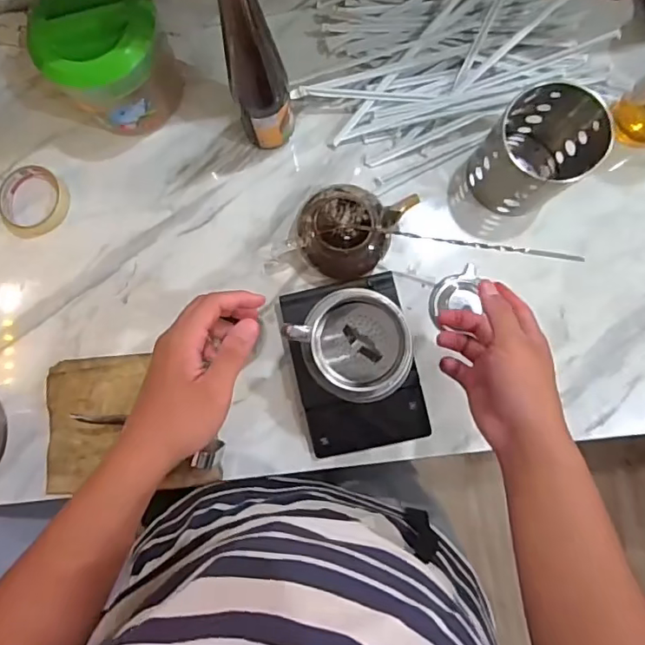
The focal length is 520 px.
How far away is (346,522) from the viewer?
468 mm

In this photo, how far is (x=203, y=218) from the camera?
615mm

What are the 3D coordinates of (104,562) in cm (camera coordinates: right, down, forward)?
(-15.2, 16.4, 36.1)

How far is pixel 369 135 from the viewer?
0.62 metres

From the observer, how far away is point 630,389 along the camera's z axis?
0.60 meters

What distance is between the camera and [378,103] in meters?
0.60

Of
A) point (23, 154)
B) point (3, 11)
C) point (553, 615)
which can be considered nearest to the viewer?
point (553, 615)

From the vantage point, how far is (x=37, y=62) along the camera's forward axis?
0.49 meters

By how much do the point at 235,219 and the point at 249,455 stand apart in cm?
27.8

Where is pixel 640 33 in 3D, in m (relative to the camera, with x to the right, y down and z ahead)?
(0.381, -0.351, 0.631)

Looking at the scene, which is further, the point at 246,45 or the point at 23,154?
the point at 23,154

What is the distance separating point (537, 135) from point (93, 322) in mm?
570

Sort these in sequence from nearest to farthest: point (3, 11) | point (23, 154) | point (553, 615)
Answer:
point (553, 615) → point (3, 11) → point (23, 154)

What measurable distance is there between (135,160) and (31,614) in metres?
0.49

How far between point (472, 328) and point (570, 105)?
28.0cm

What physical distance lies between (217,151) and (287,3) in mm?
204

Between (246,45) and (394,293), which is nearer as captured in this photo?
(246,45)

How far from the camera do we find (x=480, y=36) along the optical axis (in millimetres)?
577

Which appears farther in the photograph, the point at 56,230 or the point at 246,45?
the point at 56,230

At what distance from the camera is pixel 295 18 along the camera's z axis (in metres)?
0.62

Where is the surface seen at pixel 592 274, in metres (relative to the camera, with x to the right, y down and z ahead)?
(0.298, -0.057, 0.607)

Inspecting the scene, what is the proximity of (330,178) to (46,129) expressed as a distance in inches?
15.09

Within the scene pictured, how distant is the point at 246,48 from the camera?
1.412ft
